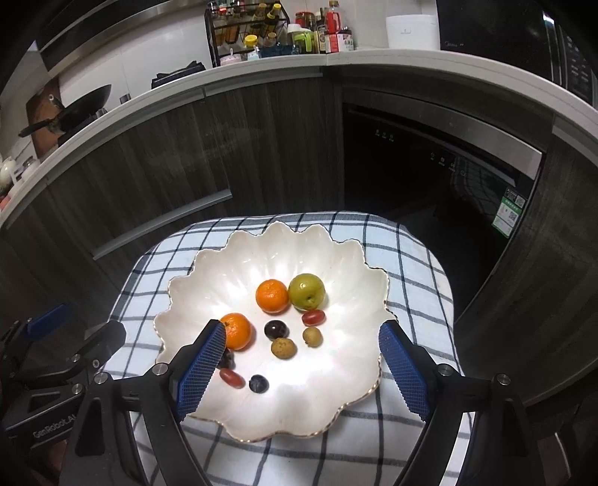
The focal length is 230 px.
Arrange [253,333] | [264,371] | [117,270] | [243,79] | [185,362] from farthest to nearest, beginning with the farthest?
[117,270] → [243,79] → [253,333] → [264,371] → [185,362]

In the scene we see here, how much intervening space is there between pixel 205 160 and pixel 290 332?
56.5cm

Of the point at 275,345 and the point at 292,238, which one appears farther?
the point at 292,238

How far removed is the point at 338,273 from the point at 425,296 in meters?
0.133

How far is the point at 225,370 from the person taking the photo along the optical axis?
0.757 ft

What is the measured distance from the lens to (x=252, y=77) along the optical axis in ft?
1.588

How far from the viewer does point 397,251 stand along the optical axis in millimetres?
356

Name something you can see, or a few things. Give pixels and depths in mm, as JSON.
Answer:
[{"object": "green fruit", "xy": [305, 291], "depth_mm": 275}, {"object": "white scalloped dish", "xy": [336, 388], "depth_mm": 209}]

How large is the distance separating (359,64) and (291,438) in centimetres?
72.4

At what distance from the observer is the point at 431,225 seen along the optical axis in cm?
49.5

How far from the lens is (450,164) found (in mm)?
364

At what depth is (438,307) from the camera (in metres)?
0.277

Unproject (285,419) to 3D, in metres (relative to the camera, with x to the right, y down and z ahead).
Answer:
(-0.017, 0.161, 0.188)

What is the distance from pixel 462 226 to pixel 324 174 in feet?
1.759

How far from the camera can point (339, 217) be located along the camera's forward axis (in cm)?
43.4

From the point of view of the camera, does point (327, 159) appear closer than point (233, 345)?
No

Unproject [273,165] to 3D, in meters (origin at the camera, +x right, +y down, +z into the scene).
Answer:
(-0.095, -0.299, 0.703)

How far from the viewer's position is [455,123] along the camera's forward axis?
0.301 meters
